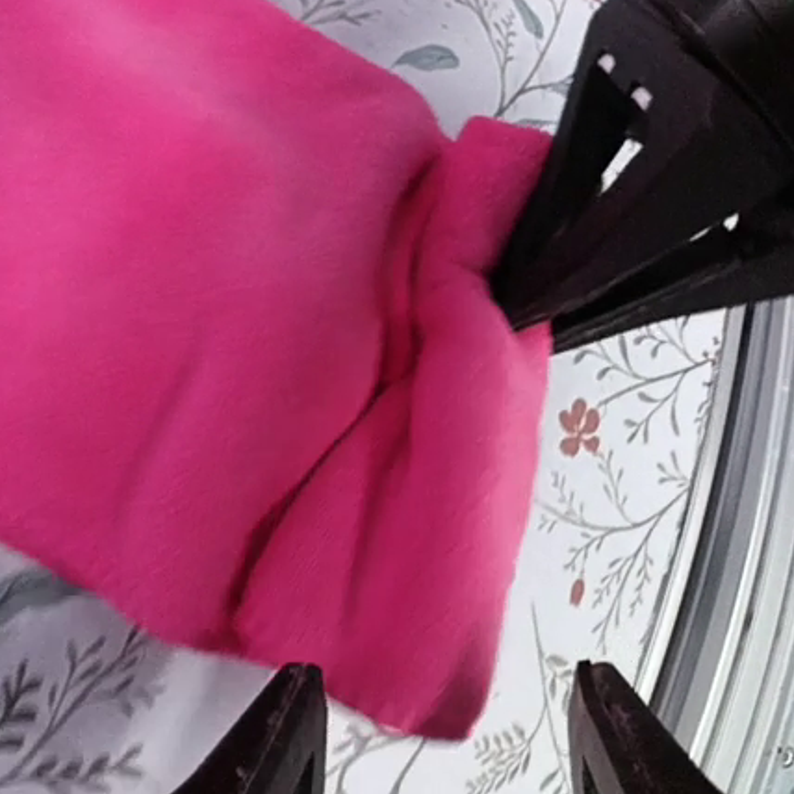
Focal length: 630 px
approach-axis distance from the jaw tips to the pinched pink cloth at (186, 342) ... 0.049 m
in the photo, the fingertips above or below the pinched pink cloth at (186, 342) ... below
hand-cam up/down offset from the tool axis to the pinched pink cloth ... up by 0.041 m
